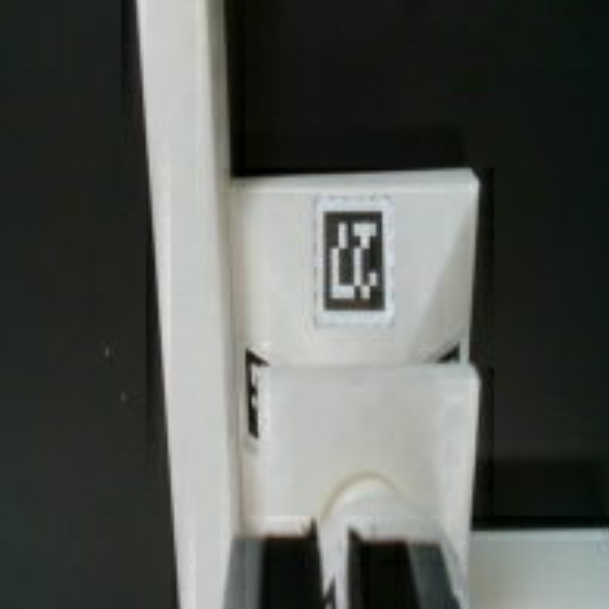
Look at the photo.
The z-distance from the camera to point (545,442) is 7.7 in.
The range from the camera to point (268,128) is 6.8 in.
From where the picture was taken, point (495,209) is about 7.0 in away.
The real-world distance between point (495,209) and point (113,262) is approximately 5.6 in.
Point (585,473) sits 7.8 in from the camera.
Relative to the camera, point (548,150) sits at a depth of 6.8 in.
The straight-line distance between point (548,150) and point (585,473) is 3.0 in.
